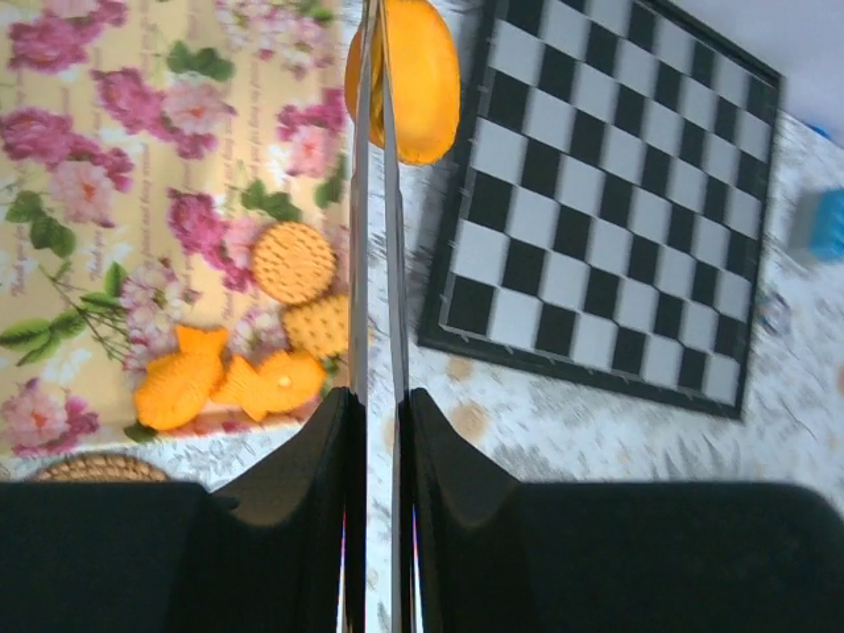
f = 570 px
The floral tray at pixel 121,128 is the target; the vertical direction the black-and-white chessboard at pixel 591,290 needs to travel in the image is up.
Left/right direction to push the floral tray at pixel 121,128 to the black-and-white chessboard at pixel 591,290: right.
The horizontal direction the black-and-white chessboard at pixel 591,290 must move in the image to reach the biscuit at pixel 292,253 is left.
